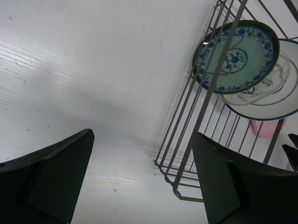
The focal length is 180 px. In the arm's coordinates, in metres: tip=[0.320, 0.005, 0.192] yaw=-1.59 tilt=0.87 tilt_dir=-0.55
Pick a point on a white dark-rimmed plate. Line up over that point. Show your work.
White dark-rimmed plate: pixel (279, 99)
Spot straight below the gripper: (90, 107)
Gap right in the image ~ 0.338 m
Gap up in the image ~ 0.011 m
Image right, in the arm's axes = (cos(yaw), sin(yaw)) = (cos(-1.59), sin(-1.59)) = (-0.019, -1.000)
Image up, in the arm's axes = (-sin(yaw), cos(yaw)) = (1.000, -0.019)
Move = gap right * image right + gap up * image up = 0.338 * (-0.019, -1.000) + 0.011 * (1.000, -0.019) = (0.005, -0.338) m
Target = tip + move = (0.320, 0.005) + (0.005, -0.338) = (0.325, -0.333) m
Distance to move = sqrt(0.005**2 + (-0.338)**2) = 0.338 m
Lined up before the move (within 0.02 m)? 0.338 >= 0.02, so no
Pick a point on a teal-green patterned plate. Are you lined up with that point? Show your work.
Teal-green patterned plate: pixel (237, 57)
Spot straight below the gripper: (90, 107)
Gap right in the image ~ 0.256 m
Gap up in the image ~ 0.092 m
Image right, in the arm's axes = (cos(yaw), sin(yaw)) = (cos(-1.59), sin(-1.59)) = (-0.019, -1.000)
Image up, in the arm's axes = (-sin(yaw), cos(yaw)) = (1.000, -0.019)
Move = gap right * image right + gap up * image up = 0.256 * (-0.019, -1.000) + 0.092 * (1.000, -0.019) = (0.087, -0.258) m
Target = tip + move = (0.320, 0.005) + (0.087, -0.258) = (0.407, -0.253) m
Distance to move = sqrt(0.087**2 + (-0.258)**2) = 0.272 m
Lined up (within 0.02 m)? 0.272 >= 0.02, so no
